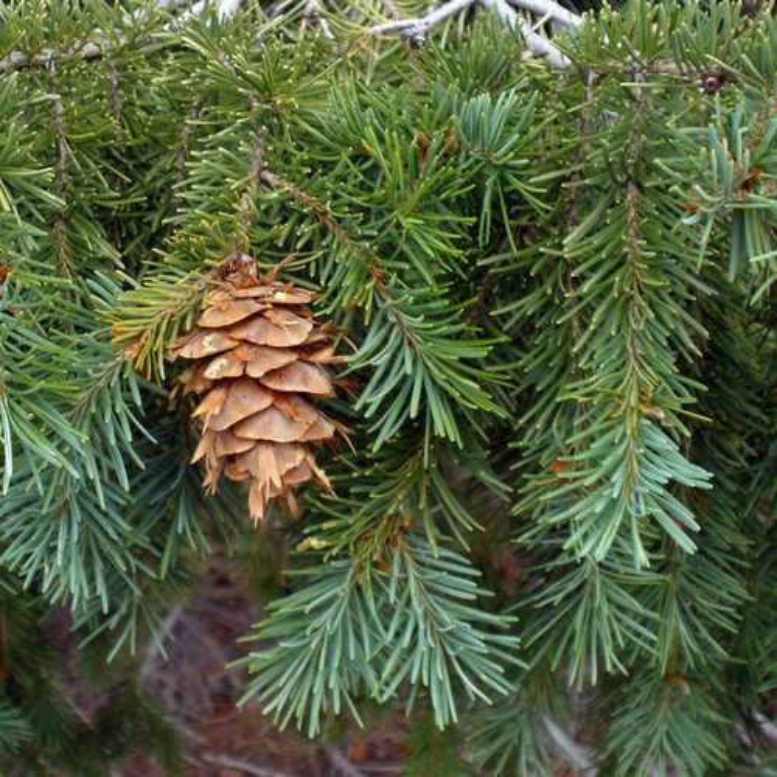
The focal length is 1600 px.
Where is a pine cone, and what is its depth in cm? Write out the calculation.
Pixel: (258, 384)
Edges: (249, 257), (261, 515)
Size in pixels = √((261 - 249)² + (515 - 257)²) = 258 px
Real size ≈ 6.8 cm
Depth = focal length × real size / size in pixels = 1600 × 6.8 / 258 = 42.2 cm
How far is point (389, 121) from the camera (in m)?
0.433
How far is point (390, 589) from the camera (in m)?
0.442
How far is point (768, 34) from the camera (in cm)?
41.4
